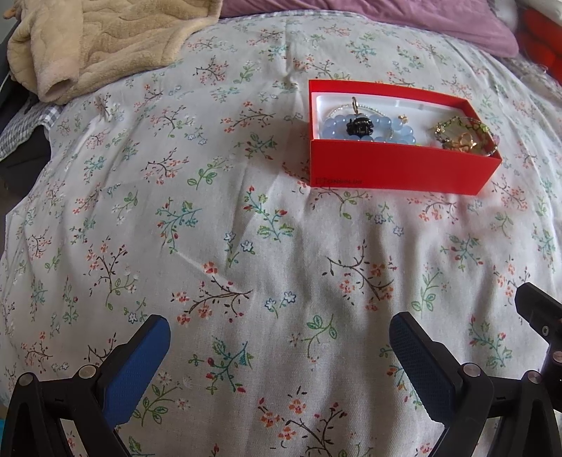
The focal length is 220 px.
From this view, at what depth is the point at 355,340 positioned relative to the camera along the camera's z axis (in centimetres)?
16.1

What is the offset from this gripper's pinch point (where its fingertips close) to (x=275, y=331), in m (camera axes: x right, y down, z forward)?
(-0.003, 0.030, 0.036)

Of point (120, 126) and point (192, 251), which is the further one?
point (120, 126)

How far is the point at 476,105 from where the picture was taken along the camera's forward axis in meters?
0.27

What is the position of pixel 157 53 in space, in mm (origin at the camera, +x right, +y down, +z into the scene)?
(-220, -323, 332)

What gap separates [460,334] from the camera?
151mm

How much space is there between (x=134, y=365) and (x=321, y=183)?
197mm

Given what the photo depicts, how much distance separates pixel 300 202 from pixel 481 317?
183mm

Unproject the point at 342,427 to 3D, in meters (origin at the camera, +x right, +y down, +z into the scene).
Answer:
(0.039, 0.123, 0.128)

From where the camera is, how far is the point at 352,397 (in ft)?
0.46

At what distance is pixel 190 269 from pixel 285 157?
0.14 m

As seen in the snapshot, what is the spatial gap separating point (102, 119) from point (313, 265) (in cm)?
47.0

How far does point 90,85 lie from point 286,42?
0.43 metres

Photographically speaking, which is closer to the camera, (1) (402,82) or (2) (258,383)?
(2) (258,383)

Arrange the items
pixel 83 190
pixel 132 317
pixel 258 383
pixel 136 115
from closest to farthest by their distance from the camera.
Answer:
pixel 258 383 < pixel 132 317 < pixel 83 190 < pixel 136 115

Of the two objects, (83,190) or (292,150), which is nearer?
(292,150)

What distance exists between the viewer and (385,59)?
30.0cm

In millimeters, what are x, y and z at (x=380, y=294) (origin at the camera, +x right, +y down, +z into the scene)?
(72, 42, 174)

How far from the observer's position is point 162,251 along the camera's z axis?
20.0cm

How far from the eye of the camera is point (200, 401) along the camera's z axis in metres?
0.14

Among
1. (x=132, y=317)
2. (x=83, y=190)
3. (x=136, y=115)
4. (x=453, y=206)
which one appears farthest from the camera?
(x=136, y=115)

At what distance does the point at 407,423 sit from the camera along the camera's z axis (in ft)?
0.40

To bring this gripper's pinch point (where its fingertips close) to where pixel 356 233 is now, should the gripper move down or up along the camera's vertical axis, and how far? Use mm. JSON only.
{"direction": "up", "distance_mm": 36}

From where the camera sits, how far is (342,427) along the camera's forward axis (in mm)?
128

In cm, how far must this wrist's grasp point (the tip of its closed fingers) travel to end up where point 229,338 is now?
6.0

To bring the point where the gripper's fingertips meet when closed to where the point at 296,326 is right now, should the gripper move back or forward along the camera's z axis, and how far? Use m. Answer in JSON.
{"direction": "forward", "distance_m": 0.038}

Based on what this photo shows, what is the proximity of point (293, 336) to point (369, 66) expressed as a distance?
14.34 inches
